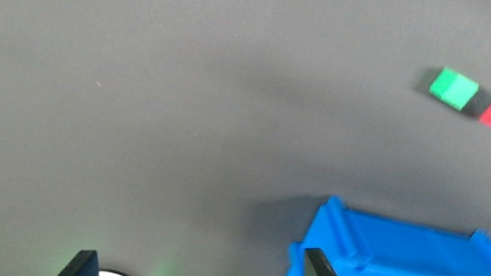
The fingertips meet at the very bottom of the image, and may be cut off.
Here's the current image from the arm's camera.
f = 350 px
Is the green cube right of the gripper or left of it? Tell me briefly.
right
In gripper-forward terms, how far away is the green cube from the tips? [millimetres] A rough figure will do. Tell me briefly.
Around 301 millimeters to go.
